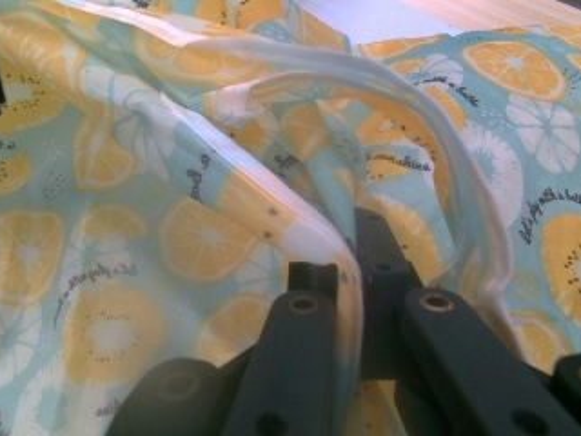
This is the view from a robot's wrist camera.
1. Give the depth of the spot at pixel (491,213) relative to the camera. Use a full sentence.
Along the camera's viewing axis, the spot at pixel (491,213) is 12.9 centimetres out.
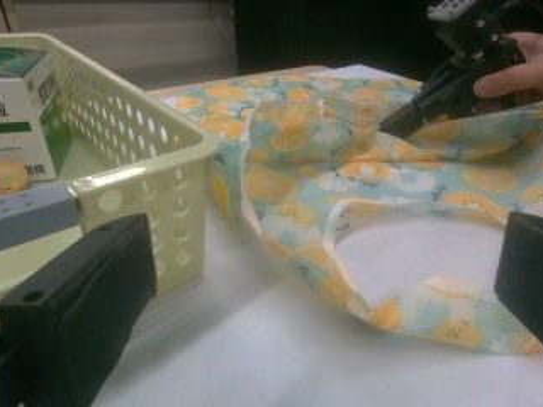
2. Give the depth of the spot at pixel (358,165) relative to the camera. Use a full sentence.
Along the camera's viewing axis, the spot at pixel (358,165) is 32.4 centimetres out.
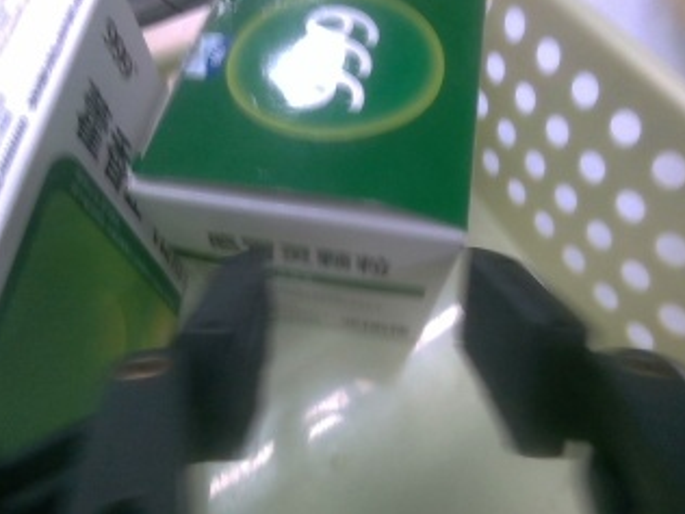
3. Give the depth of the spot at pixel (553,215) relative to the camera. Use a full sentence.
Along the camera's viewing axis, the spot at pixel (553,215) is 15.9 centimetres out.
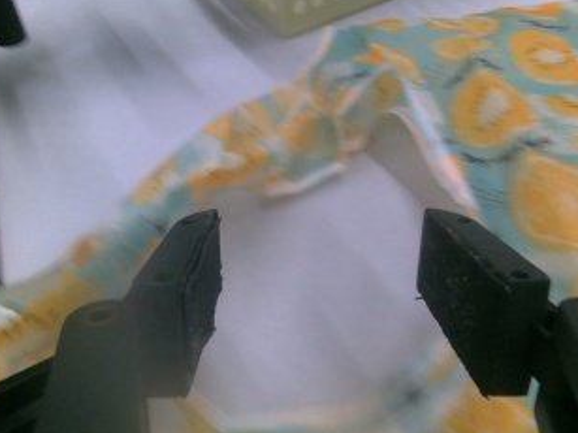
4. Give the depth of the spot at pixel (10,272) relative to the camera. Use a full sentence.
Along the camera's viewing axis, the spot at pixel (10,272) is 20.7 centimetres out.
